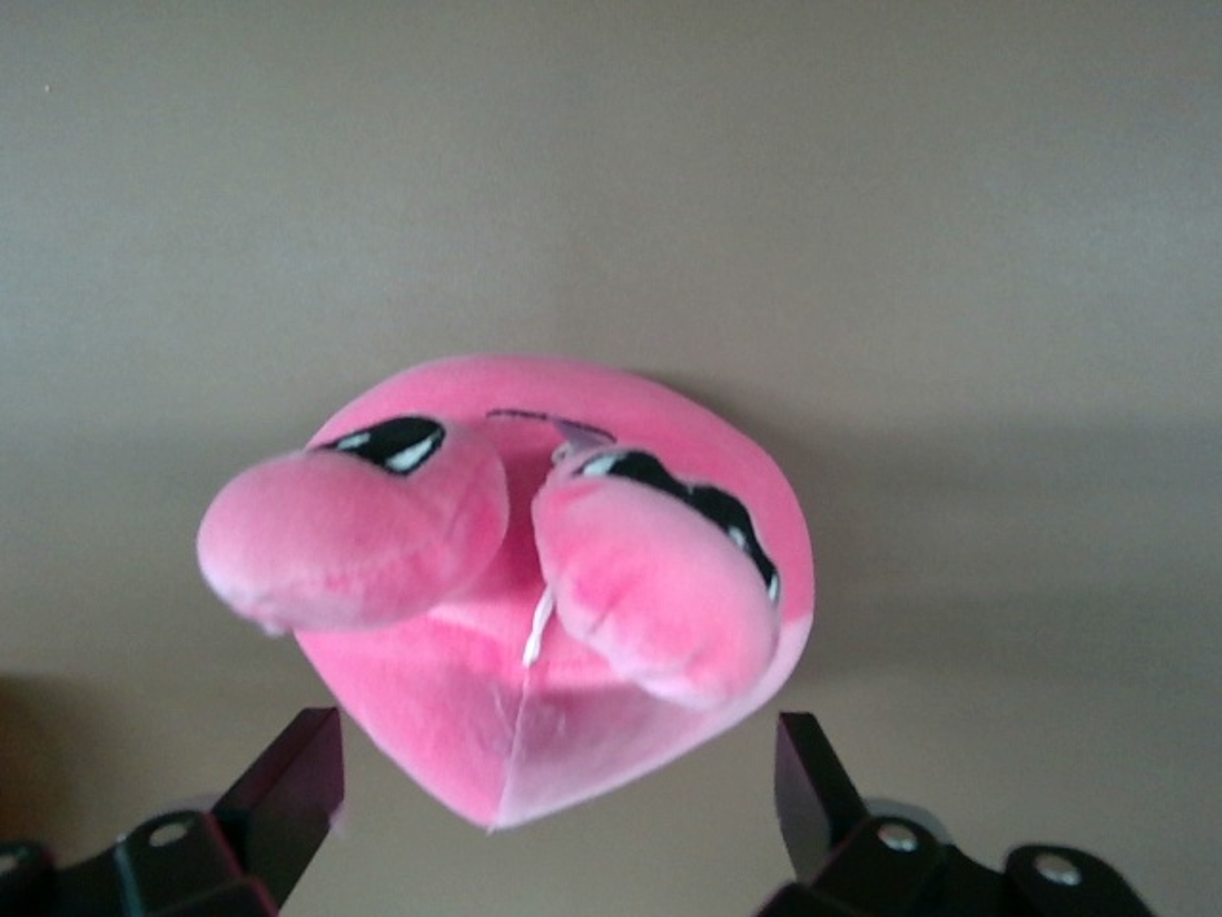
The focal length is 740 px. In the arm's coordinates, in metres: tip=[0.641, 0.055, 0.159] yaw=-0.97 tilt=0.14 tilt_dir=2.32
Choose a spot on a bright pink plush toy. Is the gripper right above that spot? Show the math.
Bright pink plush toy: at (558, 597)
Spot straight below the gripper: (576, 706)
Error right in the picture ~ 0.004 m
Error up in the picture ~ 0.039 m
Picture right, in the arm's axes = (cos(yaw), sin(yaw)) = (cos(-0.97), sin(-0.97)) = (0.565, -0.825)
Picture up, in the arm's axes = (-sin(yaw), cos(yaw)) = (0.825, 0.565)
Move = error right * picture right + error up * picture up = 0.004 * (0.565, -0.825) + 0.039 * (0.825, 0.565) = (0.034, 0.019) m
Goal = tip + move = (0.641, 0.055) + (0.034, 0.019) = (0.675, 0.074) m
Length of the move = sqrt(0.034**2 + 0.019**2) = 0.039 m
Lined up (within 0.02 m)? 0.039 >= 0.02, so no
